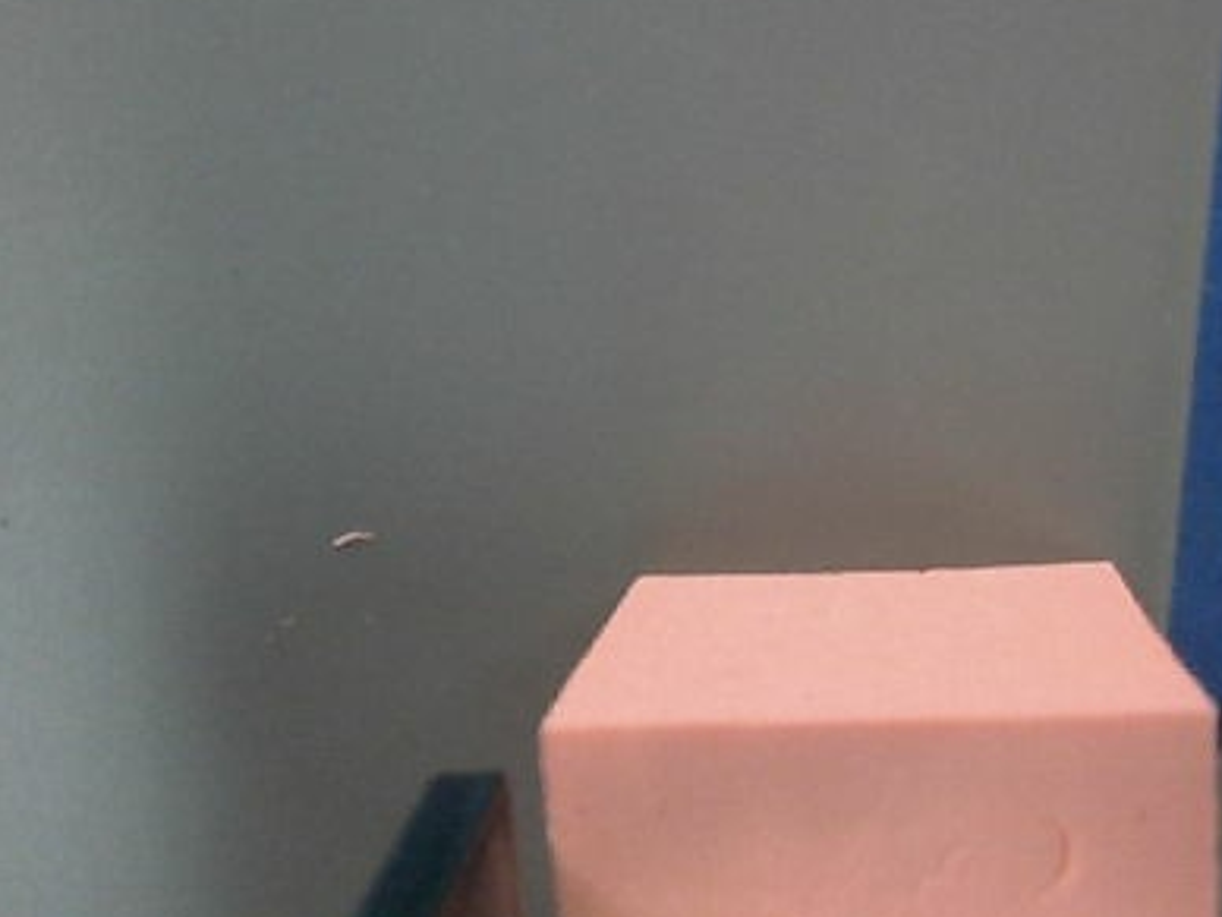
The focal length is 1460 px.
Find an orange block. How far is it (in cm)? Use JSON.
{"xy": [886, 820], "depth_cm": 12.9}
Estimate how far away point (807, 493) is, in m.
0.191
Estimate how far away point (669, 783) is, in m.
0.128
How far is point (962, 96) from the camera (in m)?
0.187
